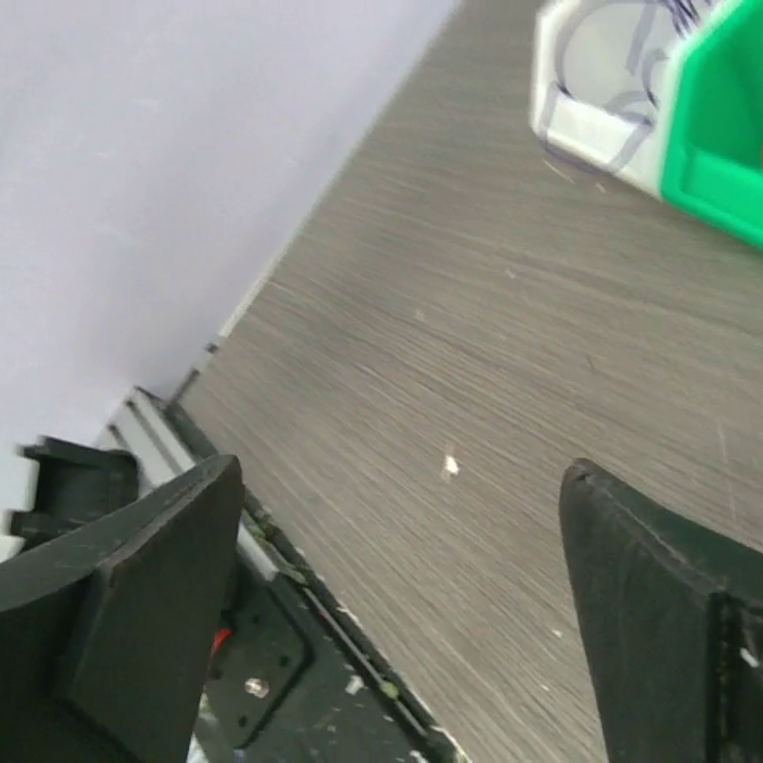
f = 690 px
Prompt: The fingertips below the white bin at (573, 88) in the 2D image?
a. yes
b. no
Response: a.

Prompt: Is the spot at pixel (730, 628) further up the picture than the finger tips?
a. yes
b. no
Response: b.

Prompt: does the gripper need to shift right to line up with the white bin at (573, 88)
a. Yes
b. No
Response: a.

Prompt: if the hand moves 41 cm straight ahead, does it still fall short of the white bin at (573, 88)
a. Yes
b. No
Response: b.

